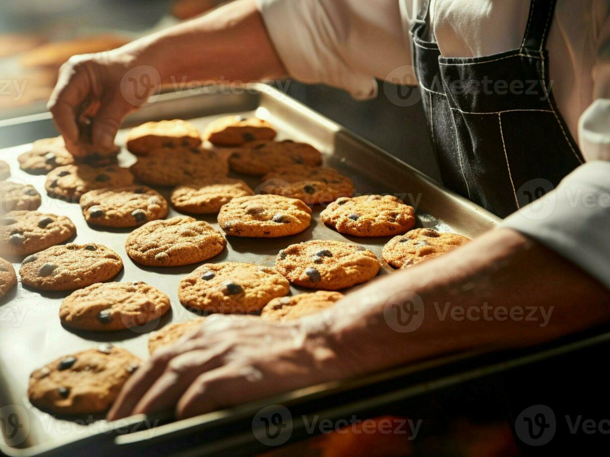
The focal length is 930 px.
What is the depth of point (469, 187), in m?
0.885
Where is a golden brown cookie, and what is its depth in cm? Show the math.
Position in the image: (82, 381)
Edges: (29, 399), (140, 361)
Span in the image = sqrt((140 - 29)**2 + (399 - 361)**2) = 117 px
Actual span ~ 8.3 cm
Distance = focal length * actual span / span in the image = 930 * 8.3 / 117 = 66.0 cm
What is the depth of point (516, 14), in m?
0.753
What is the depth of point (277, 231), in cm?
87.7
